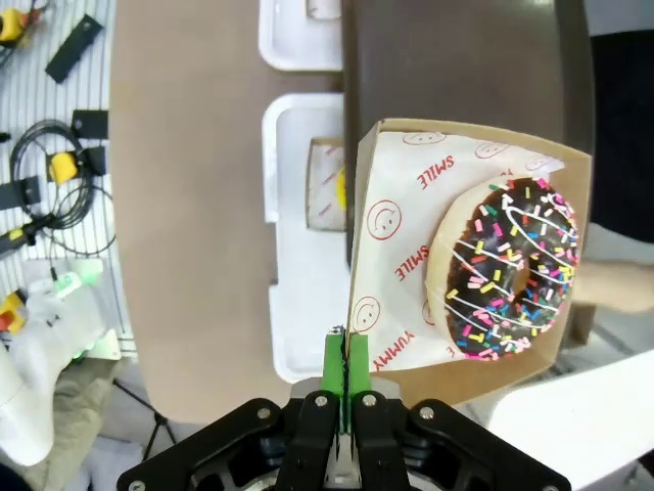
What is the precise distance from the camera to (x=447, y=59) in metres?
0.32

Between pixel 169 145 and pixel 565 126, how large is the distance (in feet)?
1.76

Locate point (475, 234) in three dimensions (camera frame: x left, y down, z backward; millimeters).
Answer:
(-66, -9, -157)

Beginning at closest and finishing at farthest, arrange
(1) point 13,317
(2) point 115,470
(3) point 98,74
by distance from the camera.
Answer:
(3) point 98,74 < (1) point 13,317 < (2) point 115,470

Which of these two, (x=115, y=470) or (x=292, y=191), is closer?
(x=292, y=191)

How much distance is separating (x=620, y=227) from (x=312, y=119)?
58.2 centimetres

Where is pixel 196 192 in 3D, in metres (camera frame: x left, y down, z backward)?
(0.199, -0.093, -0.535)

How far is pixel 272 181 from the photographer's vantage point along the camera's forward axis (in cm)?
51.8

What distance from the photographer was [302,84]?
0.51 meters

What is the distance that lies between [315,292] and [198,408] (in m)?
0.33

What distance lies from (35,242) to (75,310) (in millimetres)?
189

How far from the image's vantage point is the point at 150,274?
1.843 feet

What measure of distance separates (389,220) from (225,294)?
18.28 inches

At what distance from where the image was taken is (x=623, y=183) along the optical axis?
0.47 m

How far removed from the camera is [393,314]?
7.49 inches

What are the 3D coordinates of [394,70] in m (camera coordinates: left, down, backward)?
(-0.063, -0.173, -0.315)

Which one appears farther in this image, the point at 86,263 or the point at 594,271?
the point at 86,263

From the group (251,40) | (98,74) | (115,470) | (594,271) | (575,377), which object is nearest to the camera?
(594,271)

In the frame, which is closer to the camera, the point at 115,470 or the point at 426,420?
the point at 426,420

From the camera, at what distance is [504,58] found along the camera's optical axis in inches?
12.52

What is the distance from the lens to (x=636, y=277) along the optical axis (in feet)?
1.37

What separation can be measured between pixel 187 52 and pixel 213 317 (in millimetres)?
426

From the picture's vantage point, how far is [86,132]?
1.960ft
